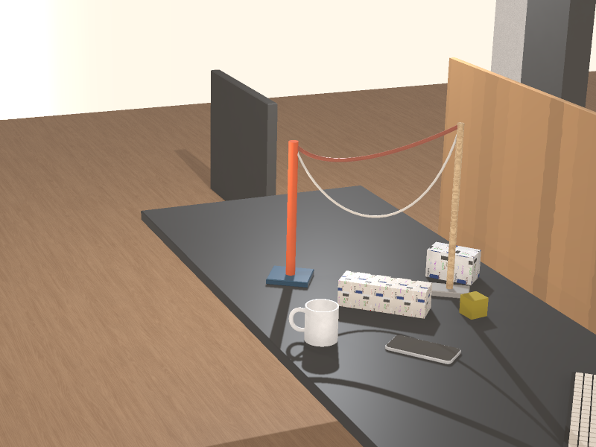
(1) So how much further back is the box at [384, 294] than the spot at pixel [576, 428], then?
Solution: 1.8 ft.
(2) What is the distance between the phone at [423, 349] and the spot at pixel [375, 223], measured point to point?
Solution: 2.9 ft.
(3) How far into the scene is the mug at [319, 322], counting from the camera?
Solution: 9.3 ft.
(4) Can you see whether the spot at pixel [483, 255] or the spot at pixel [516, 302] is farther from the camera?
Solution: The spot at pixel [483, 255].
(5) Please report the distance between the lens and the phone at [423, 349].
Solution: 9.3 ft.
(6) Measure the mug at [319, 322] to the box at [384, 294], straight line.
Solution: 0.8 ft.
